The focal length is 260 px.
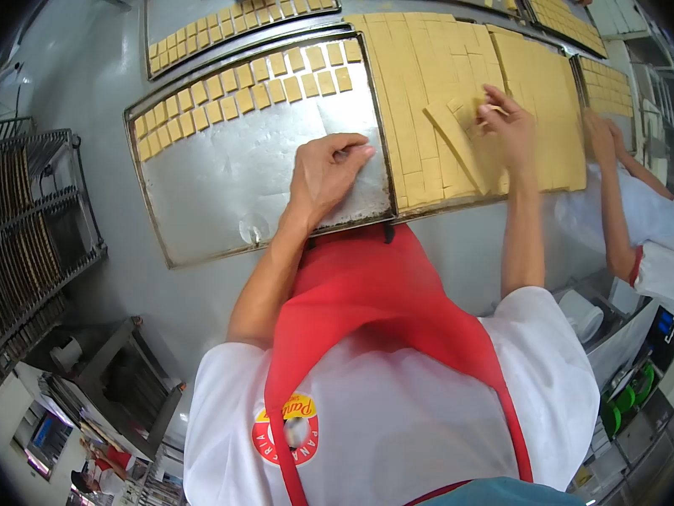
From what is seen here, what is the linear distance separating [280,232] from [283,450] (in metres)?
0.244

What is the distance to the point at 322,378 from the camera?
198 mm

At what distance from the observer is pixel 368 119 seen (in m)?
0.366

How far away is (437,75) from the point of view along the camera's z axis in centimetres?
37.8

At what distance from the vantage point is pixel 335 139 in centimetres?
29.8

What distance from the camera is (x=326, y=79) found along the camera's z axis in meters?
0.332

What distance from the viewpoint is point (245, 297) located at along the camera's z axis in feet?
1.121

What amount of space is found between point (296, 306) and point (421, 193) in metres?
0.311

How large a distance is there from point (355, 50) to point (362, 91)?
2.81 inches

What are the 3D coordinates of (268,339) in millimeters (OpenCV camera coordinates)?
(-92, 115, 324)

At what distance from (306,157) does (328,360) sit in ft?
0.737

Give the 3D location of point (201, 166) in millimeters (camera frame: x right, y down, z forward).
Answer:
(-227, -146, 375)

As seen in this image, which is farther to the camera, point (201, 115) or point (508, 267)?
point (508, 267)

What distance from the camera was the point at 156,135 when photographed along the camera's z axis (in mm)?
341

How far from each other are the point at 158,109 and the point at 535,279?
2.324 feet

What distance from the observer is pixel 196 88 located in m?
0.318

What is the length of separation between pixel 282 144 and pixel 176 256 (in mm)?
284

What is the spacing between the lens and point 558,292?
154.7 cm

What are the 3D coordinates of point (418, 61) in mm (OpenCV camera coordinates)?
(151, -362, 372)
